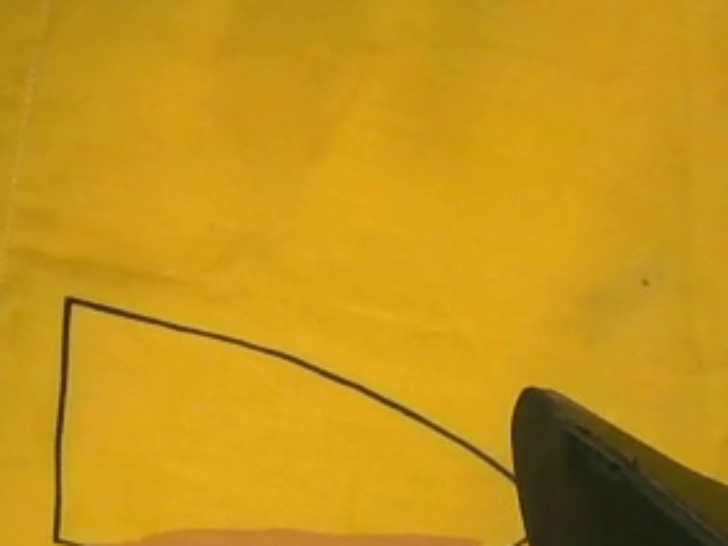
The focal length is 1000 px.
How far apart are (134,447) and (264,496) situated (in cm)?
4.4

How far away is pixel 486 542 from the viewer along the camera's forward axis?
0.326 metres

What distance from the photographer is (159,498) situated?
291mm

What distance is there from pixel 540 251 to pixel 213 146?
0.301ft

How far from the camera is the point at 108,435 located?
0.275m

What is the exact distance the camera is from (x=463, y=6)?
23.3cm

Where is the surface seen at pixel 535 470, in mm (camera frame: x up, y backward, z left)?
(-27, -142, -23)

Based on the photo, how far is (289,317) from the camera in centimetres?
26.7

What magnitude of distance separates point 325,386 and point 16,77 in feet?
0.391

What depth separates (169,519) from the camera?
11.67 inches

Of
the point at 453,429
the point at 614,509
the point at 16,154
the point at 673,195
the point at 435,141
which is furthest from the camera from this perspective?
the point at 453,429

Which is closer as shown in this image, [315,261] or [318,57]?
[318,57]

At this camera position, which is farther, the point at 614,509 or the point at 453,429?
the point at 453,429

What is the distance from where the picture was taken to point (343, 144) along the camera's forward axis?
244mm

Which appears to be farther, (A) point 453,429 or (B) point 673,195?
(A) point 453,429

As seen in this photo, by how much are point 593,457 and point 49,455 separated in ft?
0.646

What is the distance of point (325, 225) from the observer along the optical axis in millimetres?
255

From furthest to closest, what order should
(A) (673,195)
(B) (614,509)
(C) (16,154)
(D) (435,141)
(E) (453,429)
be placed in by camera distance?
1. (E) (453,429)
2. (A) (673,195)
3. (D) (435,141)
4. (C) (16,154)
5. (B) (614,509)

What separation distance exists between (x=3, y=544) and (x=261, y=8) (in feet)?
0.584

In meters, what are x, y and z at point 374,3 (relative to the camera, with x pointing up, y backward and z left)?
(0.061, -0.228, -0.002)

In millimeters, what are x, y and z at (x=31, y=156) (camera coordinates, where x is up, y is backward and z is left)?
(28, -229, 79)

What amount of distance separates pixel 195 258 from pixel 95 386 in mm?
48

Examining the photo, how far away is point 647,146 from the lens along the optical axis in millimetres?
261
